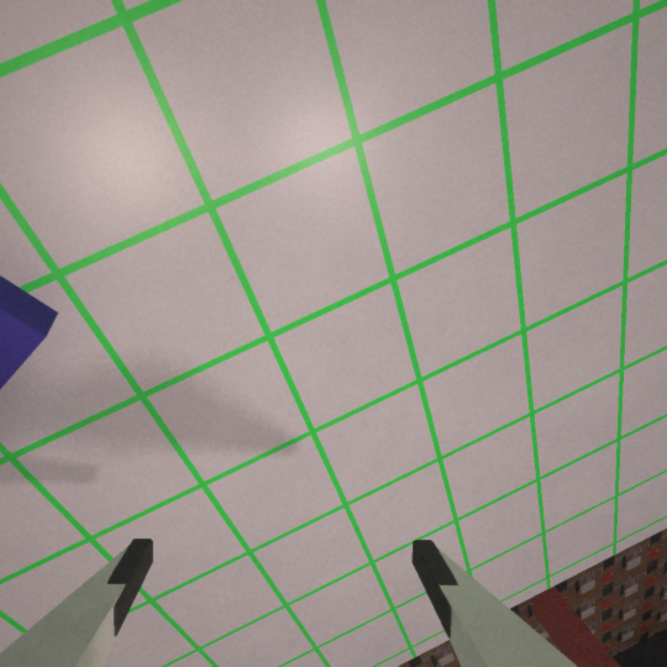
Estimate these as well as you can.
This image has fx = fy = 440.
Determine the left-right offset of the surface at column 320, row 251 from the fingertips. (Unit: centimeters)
1.4 cm to the right.
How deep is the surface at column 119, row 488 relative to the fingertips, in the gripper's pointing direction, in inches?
1.9 in.
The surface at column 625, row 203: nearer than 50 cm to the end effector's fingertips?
Yes.
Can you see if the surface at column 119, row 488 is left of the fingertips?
Yes.
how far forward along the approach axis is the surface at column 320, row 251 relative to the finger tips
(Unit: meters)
0.031 m.
